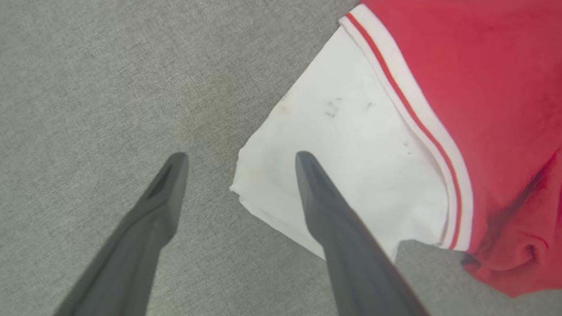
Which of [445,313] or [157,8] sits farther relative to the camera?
[445,313]

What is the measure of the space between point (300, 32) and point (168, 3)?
9.2 cm

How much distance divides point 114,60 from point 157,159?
0.074 m

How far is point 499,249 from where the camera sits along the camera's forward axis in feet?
0.546

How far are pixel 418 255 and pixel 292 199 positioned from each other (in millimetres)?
88

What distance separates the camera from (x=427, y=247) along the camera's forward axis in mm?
184

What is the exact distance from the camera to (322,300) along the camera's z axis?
177mm

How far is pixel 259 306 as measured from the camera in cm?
17.2

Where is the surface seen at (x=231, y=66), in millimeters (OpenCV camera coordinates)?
(-31, -59, 170)

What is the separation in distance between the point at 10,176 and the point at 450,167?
0.912ft

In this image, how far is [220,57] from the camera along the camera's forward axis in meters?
0.170

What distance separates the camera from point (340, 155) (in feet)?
0.567

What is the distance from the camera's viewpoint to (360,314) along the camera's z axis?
2.38 inches

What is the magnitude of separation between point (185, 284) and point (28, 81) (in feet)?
0.570

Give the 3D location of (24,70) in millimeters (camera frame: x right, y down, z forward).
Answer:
(-178, -61, 164)

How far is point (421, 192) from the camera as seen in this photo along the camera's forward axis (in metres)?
0.169

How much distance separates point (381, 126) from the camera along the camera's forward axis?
0.175 meters

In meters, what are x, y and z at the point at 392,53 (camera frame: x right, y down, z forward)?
(0.070, -0.066, 0.174)

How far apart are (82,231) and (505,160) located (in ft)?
0.849

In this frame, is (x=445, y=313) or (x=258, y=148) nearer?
(x=258, y=148)

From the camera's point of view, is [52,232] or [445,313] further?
[445,313]
